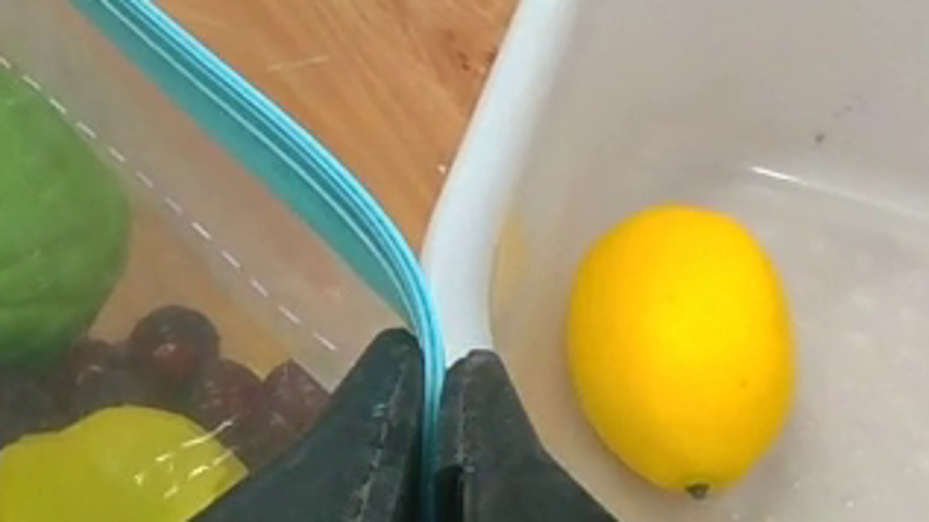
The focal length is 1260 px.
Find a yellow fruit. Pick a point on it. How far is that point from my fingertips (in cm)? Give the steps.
Where the fingertips would meet: pixel (438, 368), depth ≈ 14.9 cm
Yellow fruit: pixel (678, 332), depth ≈ 34.5 cm
Ahead = object depth − fingertip depth = 34.5 − 14.9 = 19.6 cm
Right of the fingertips ≈ 5.8 cm
Down from the fingertips ≈ 1.4 cm
Distance = √(ahead² + right² + down²) = √(19.6² + 5.8² + 1.4²) = 20.5 cm
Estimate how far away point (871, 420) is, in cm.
40.0
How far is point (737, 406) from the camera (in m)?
0.343
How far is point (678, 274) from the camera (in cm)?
35.5
